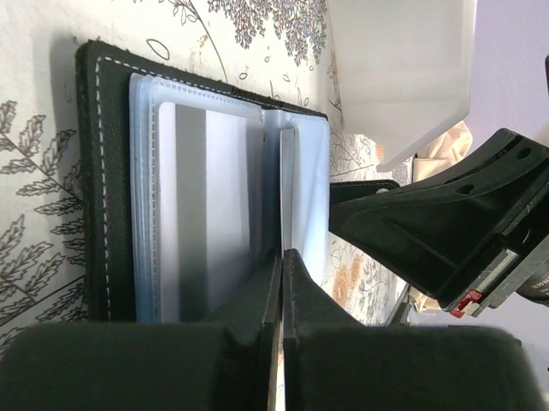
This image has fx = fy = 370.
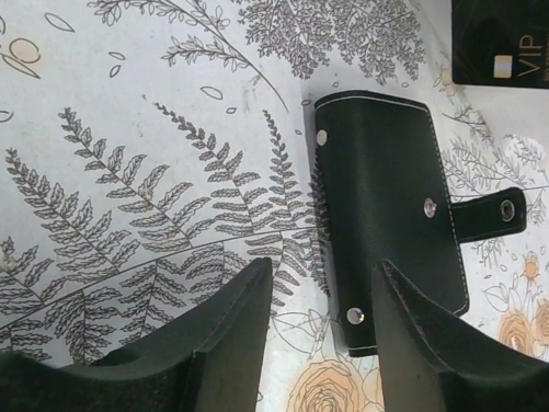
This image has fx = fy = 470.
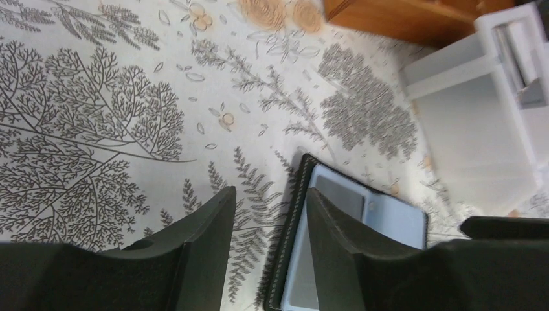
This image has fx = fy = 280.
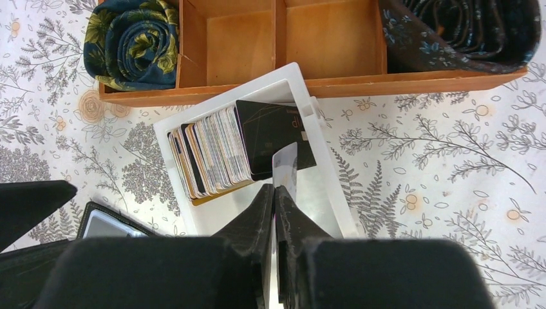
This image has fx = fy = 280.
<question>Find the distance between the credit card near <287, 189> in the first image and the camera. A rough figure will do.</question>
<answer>From the look of it, the credit card near <287, 189> in the first image is 16 centimetres from the camera.</answer>
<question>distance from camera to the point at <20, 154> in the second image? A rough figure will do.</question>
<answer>The z-distance from the camera to the point at <20, 154> in the second image is 14 centimetres.</answer>
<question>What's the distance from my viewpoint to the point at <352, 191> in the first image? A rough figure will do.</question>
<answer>The point at <352, 191> in the first image lies at roughly 22 centimetres from the camera.</answer>
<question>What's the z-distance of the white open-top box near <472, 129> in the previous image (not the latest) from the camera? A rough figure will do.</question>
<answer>The estimated depth of the white open-top box near <472, 129> in the previous image (not the latest) from the camera is 24 centimetres.</answer>
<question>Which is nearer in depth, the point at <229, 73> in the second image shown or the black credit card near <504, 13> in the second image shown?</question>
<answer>Out of the point at <229, 73> in the second image shown and the black credit card near <504, 13> in the second image shown, closest to the camera is the point at <229, 73> in the second image shown.</answer>
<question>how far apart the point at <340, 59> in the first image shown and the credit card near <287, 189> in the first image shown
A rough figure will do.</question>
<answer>The point at <340, 59> in the first image shown and the credit card near <287, 189> in the first image shown are 11 centimetres apart.</answer>
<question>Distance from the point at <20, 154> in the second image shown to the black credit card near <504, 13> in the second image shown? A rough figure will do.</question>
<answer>In the real scene, the black credit card near <504, 13> in the second image shown and the point at <20, 154> in the second image shown are separated by 21 centimetres, point to point.</answer>
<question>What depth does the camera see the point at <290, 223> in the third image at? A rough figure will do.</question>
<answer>Seen from the camera, the point at <290, 223> in the third image lies at a depth of 18 centimetres.</answer>
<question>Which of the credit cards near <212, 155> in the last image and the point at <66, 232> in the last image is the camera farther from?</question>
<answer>Looking at the credit cards near <212, 155> in the last image and the point at <66, 232> in the last image, the one further back is the point at <66, 232> in the last image.</answer>
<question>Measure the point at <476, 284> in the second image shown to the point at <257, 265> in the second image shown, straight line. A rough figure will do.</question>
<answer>Taking depth into account, the point at <476, 284> in the second image shown and the point at <257, 265> in the second image shown are 16 centimetres apart.</answer>
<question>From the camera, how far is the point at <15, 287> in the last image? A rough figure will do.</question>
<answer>Measured from the camera, the point at <15, 287> in the last image is 13 centimetres away.</answer>
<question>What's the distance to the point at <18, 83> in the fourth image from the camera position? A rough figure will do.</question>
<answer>Seen from the camera, the point at <18, 83> in the fourth image lies at a depth of 35 centimetres.</answer>
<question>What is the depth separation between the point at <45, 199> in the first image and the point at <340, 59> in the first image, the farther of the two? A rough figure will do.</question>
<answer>The camera's distance to the point at <340, 59> in the first image is greater than its distance to the point at <45, 199> in the first image by 15 centimetres.</answer>
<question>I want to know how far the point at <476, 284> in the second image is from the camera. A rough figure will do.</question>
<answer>The range from the camera to the point at <476, 284> in the second image is 25 centimetres.</answer>
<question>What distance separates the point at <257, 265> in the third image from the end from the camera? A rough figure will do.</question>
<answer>The point at <257, 265> in the third image from the end has a depth from the camera of 14 centimetres.</answer>
